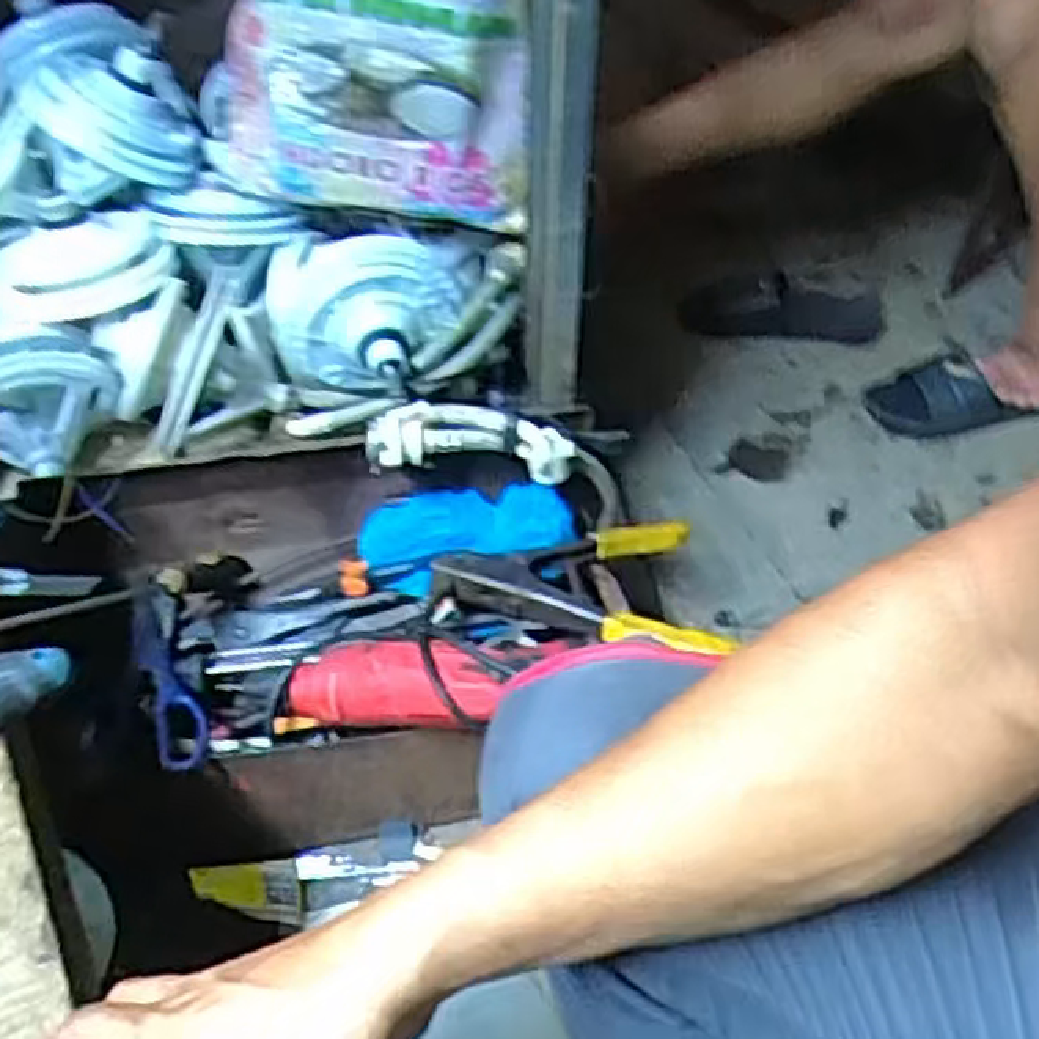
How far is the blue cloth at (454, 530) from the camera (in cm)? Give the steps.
Edges: (364, 565), (561, 495)
Physical size ≈ 17.5 cm
Size in the image = √((561 - 364)² + (565 - 495)²) = 209 px
Focal length ≈ 1130 px
Distance from the camera = focal length × physical size / size in the image = 1130 × 17.5 / 209 = 94.6 cm
